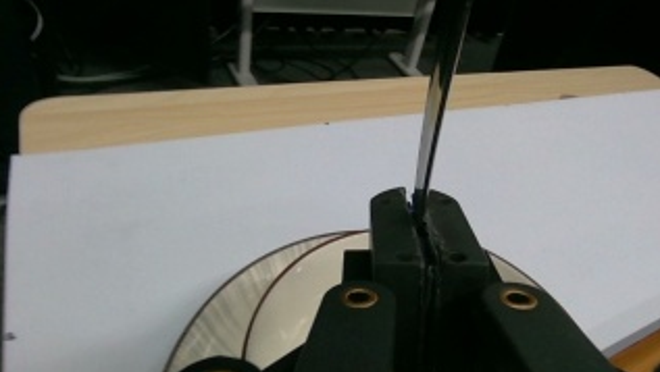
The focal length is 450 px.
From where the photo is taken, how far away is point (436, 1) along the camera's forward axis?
1.735m

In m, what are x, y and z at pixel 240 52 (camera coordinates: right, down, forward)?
(-0.309, -0.465, 1.625)

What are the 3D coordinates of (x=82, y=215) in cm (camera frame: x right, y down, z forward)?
(-13.3, 1.6, 25.5)

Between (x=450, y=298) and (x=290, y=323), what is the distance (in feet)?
0.265

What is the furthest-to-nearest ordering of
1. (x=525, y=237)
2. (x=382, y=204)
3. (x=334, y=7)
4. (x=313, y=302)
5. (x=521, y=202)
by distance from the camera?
(x=334, y=7) > (x=521, y=202) > (x=525, y=237) > (x=313, y=302) > (x=382, y=204)

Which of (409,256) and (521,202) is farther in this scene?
(521,202)

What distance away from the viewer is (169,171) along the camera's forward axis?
0.291 meters

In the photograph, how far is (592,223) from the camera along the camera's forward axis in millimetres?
322

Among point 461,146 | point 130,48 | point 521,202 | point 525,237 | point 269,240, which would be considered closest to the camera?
point 269,240

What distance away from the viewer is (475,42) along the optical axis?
7.859 feet

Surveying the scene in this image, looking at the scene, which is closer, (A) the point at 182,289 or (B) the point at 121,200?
(A) the point at 182,289

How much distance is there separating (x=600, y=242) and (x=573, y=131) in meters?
0.156

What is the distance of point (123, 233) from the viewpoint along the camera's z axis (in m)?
0.250

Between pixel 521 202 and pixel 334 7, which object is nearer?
pixel 521 202

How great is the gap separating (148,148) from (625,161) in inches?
16.00

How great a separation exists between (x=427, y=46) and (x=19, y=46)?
5.552ft

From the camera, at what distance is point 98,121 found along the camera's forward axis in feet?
1.146

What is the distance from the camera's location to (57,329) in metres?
0.206

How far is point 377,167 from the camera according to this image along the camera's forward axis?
0.330 metres

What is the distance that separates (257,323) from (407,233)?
68mm

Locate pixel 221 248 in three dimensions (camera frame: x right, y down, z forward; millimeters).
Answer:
(-59, 34, 253)

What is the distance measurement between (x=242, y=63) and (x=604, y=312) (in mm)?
1542

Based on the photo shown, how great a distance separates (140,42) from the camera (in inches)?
54.21
